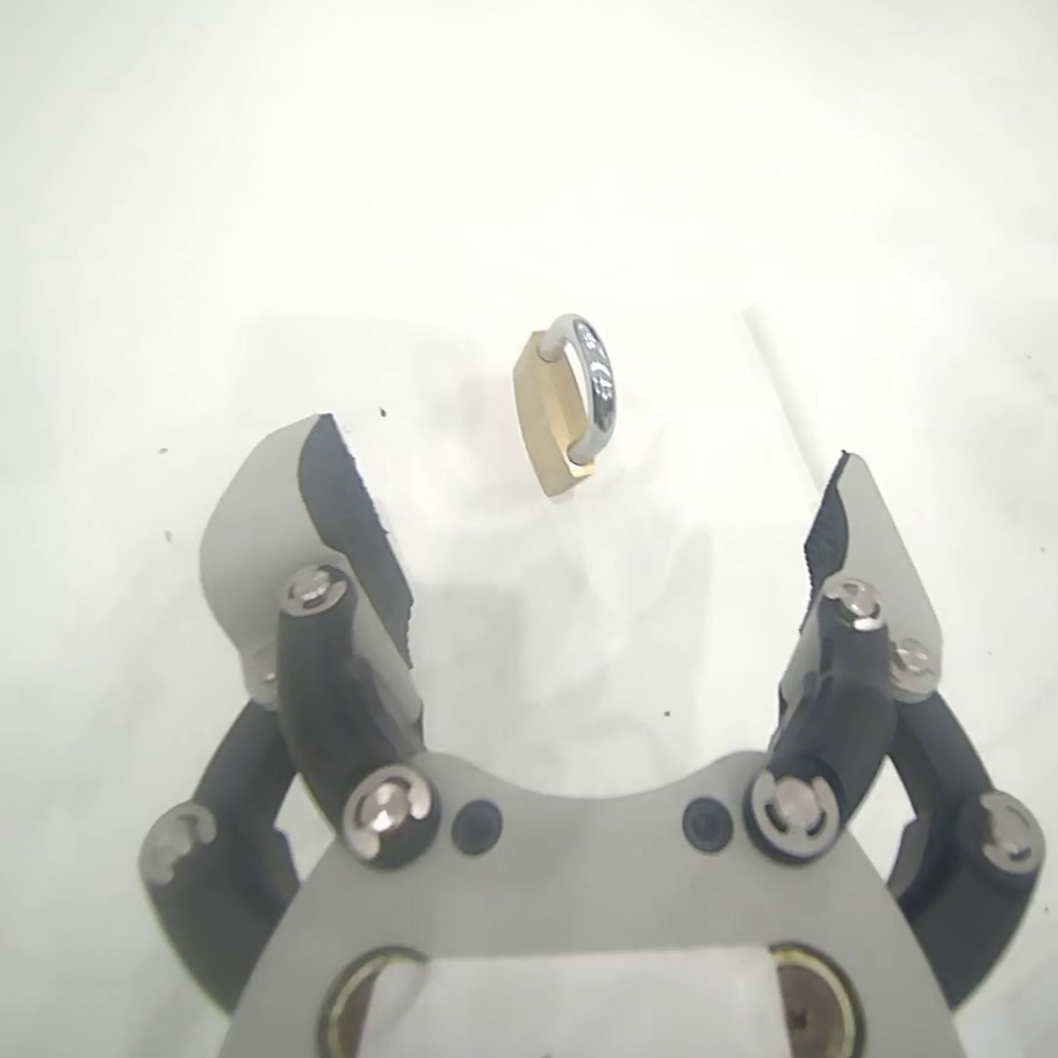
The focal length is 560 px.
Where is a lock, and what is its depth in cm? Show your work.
Pixel: (563, 415)
Edge pixels: (550, 326), (583, 478)
Size in pixels = √((583 - 550)² + (478 - 326)²) = 156 px
True size ≈ 4.6 cm
Distance from the camera = focal length × true size / size in pixels = 560 × 4.6 / 156 = 16.5 cm
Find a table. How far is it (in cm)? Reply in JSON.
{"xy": [935, 182], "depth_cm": 29.5}
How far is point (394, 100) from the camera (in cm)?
20.4
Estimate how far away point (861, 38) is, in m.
0.310
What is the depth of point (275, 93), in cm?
19.0
